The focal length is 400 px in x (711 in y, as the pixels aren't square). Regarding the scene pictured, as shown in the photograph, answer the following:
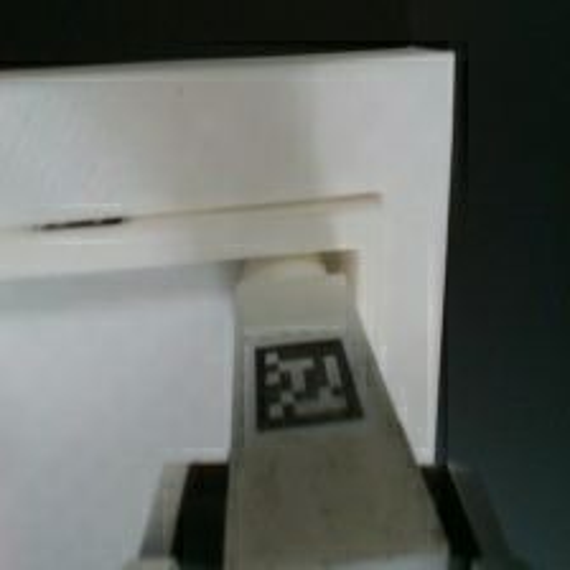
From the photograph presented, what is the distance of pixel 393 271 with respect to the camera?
11.8 cm

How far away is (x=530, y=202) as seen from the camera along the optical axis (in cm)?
15.1

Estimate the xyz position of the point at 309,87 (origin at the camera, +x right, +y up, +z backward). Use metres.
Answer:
(0.005, 0.029, -0.106)

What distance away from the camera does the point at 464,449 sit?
0.168 meters

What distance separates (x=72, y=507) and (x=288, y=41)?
0.121 meters

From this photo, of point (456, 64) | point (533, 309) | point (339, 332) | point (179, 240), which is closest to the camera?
point (339, 332)

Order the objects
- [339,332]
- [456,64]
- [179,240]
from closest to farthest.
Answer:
[339,332] → [179,240] → [456,64]

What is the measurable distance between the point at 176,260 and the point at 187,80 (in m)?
0.027

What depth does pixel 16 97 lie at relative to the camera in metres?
0.097

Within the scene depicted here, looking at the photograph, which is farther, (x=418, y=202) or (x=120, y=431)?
(x=120, y=431)

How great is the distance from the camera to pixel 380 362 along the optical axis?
4.88 inches

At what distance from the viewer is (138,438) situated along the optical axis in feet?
0.479

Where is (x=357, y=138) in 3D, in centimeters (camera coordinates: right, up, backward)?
(1.9, 2.2, -11.0)

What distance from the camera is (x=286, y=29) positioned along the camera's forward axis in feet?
0.421

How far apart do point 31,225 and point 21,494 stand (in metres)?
0.072

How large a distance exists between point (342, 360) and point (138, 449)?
9.6cm

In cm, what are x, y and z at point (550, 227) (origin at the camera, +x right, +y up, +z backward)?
(10.0, 1.1, -15.4)

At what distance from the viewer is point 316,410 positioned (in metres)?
0.073

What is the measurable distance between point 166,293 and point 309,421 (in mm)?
81

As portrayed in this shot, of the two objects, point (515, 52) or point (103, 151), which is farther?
point (515, 52)

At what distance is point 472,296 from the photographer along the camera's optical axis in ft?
0.508

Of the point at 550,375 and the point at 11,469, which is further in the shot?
the point at 550,375

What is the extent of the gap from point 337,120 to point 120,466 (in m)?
0.104
